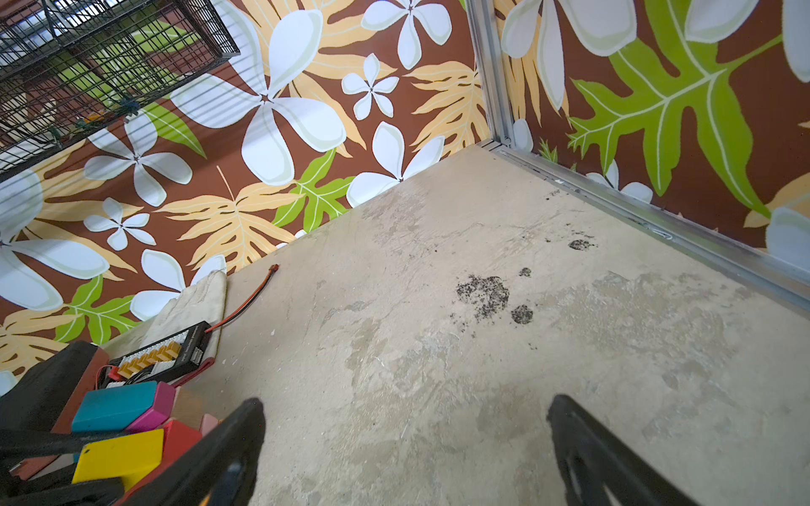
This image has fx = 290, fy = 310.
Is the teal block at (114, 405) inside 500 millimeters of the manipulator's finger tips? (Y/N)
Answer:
Y
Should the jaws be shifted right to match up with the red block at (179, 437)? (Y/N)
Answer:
N
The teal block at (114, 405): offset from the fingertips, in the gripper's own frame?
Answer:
left by 0.215 meters, down by 0.104 meters, forward by 0.082 meters
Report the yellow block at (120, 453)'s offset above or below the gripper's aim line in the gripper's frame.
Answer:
down by 0.115 meters
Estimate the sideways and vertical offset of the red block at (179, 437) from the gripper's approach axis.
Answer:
left by 0.172 meters, down by 0.132 meters
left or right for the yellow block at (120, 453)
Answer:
left
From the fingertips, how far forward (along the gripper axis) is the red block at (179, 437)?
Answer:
0.076 meters
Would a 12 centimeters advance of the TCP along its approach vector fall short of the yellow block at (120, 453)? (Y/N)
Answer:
N
